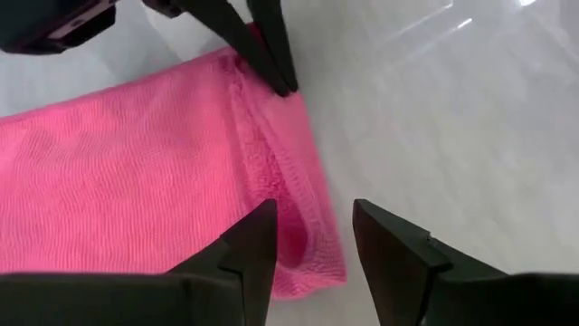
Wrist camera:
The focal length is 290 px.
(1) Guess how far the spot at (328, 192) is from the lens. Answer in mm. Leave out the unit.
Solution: 140
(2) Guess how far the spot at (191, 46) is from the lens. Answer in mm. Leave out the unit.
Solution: 182
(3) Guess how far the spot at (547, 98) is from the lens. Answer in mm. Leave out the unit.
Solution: 139
